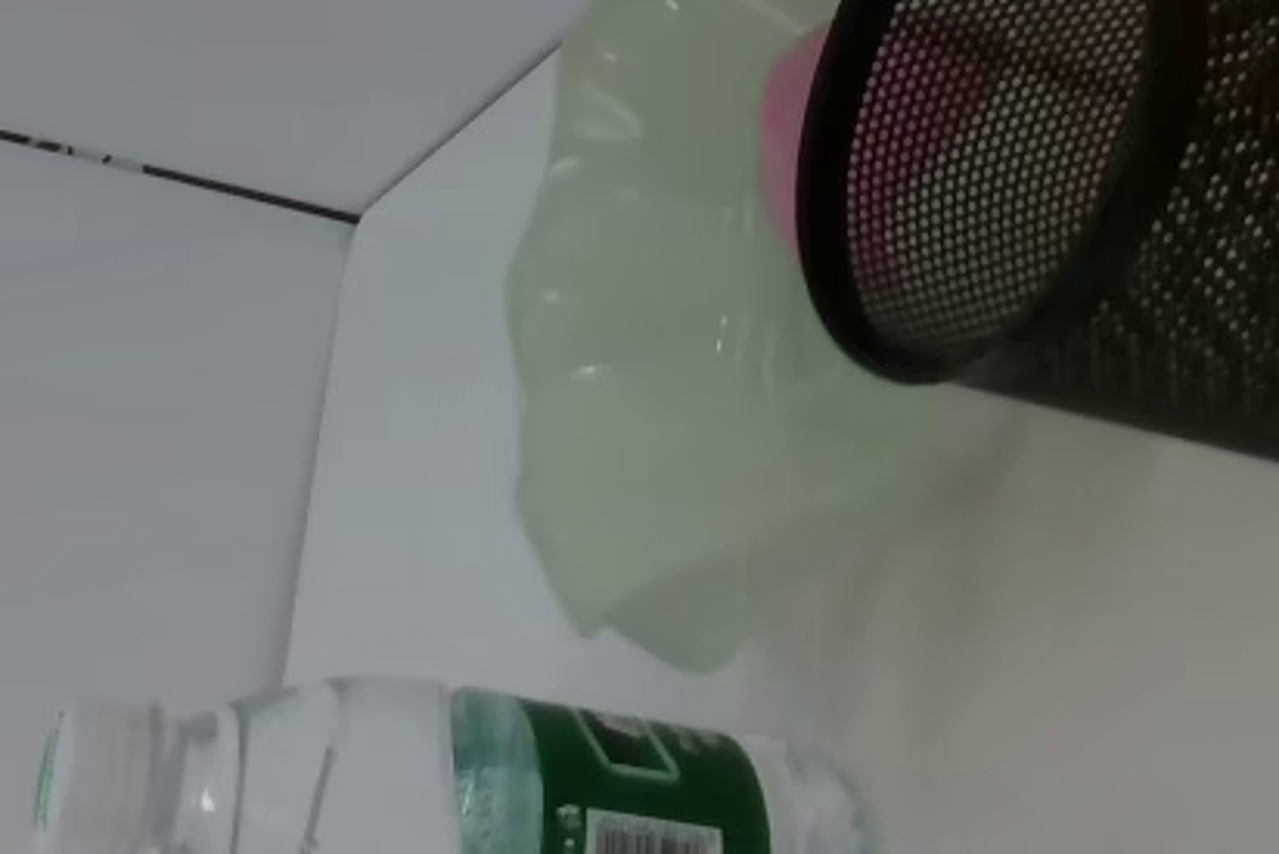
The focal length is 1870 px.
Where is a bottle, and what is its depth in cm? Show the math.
Location: (343, 808)
Edge pixels: (38, 807), (855, 807)
Apparent size = 855 - 38 = 817 px
True size ≈ 17.6 cm
Distance = focal length * true size / apparent size = 1870 * 17.6 / 817 = 40.3 cm
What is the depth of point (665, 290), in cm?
51.3
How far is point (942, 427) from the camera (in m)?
0.369
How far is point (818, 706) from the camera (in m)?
0.446
